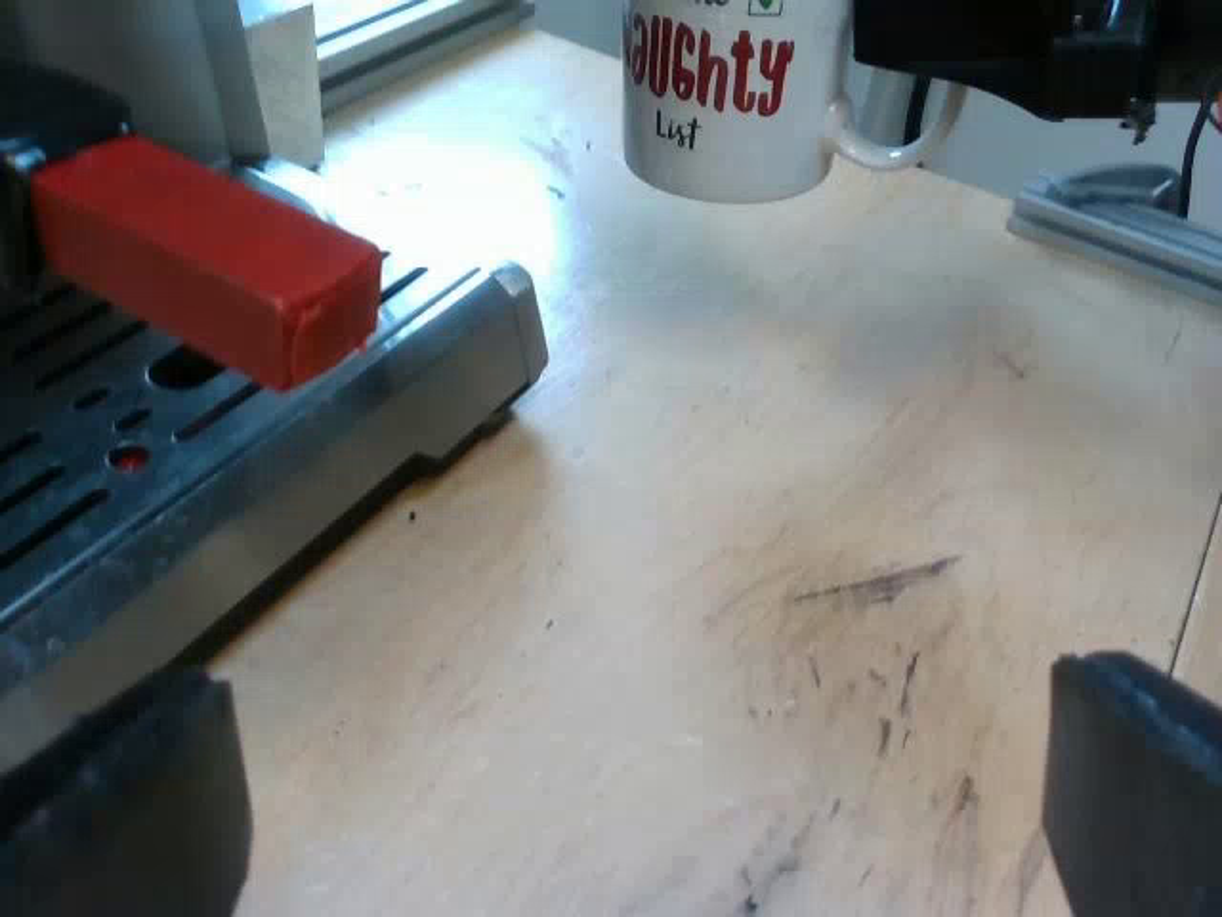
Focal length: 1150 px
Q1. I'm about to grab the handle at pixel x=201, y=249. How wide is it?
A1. Probably around 2.4 cm.

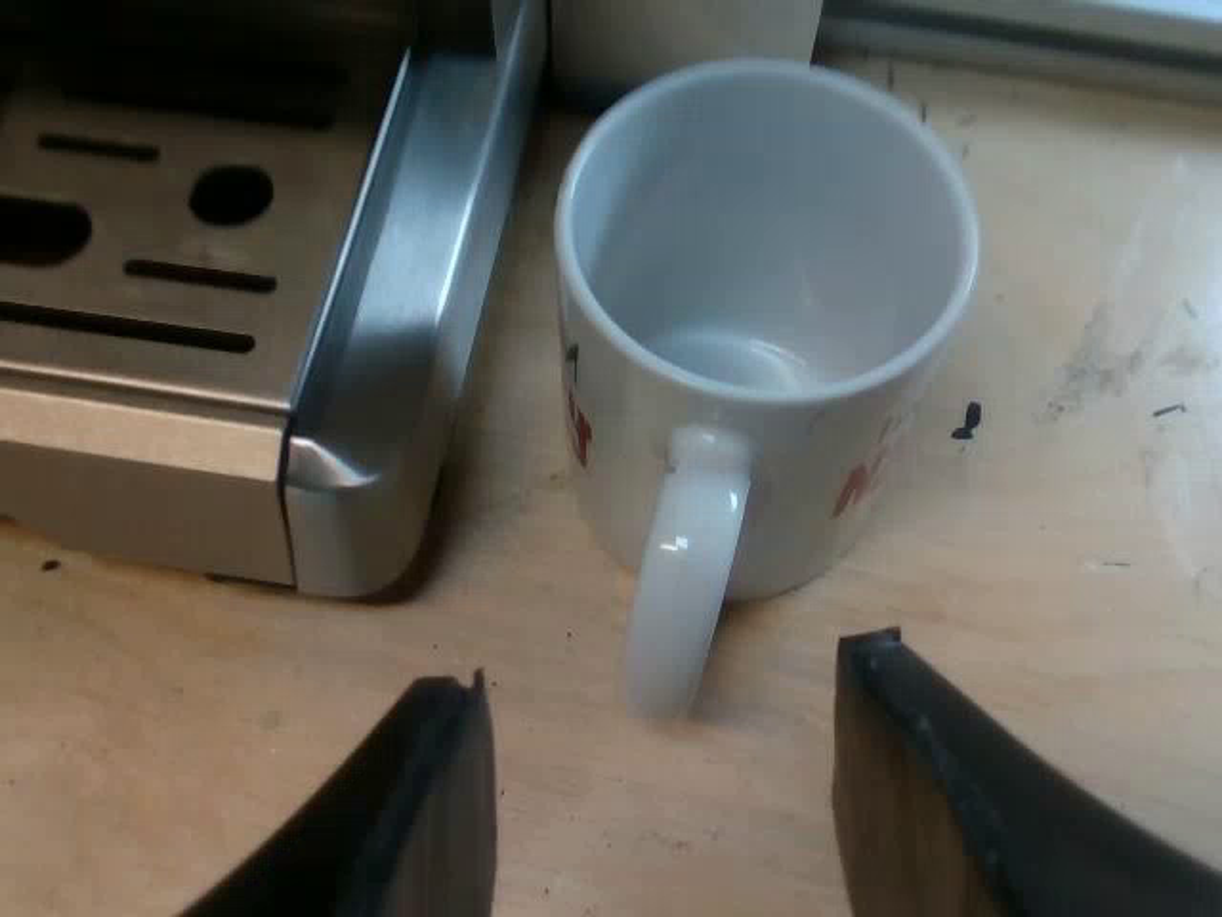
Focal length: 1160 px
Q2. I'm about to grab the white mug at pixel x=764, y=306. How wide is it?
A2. Probably around 7.6 cm.

